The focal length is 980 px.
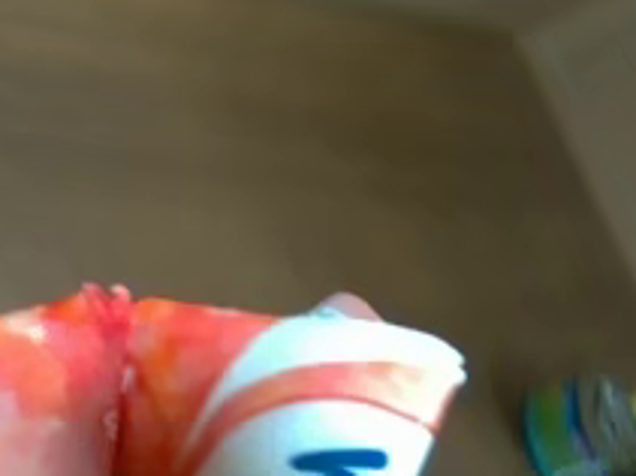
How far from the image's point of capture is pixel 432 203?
0.59 metres

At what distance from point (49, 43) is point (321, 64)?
20.4cm

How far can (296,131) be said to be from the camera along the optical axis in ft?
1.66

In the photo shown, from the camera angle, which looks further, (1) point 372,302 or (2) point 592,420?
(2) point 592,420

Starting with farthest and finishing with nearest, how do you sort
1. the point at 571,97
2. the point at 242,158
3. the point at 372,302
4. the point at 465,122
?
the point at 571,97, the point at 465,122, the point at 372,302, the point at 242,158

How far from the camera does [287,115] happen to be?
0.51 metres

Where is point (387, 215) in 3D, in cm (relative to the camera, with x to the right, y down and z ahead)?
(3.4, -1.2, 54.0)

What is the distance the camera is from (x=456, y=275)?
56.9cm

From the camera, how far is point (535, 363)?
0.60 metres

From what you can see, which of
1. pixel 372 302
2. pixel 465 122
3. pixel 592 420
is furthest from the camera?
pixel 465 122

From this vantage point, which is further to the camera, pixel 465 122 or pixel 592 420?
pixel 465 122

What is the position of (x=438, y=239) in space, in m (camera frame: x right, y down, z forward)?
(0.064, 0.001, 0.571)

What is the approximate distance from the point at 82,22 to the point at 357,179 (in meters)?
0.18

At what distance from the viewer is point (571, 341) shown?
2.137 feet

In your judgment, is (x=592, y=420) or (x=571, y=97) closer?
(x=592, y=420)

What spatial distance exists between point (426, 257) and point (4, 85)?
272mm

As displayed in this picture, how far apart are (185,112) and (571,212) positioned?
39.4cm

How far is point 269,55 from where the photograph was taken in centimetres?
51.7

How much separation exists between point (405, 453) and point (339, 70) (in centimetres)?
51.1

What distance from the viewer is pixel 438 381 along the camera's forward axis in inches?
2.98

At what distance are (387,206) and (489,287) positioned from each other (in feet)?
0.30

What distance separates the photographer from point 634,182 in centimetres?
78.2

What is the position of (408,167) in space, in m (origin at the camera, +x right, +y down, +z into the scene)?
(0.049, -0.040, 0.584)
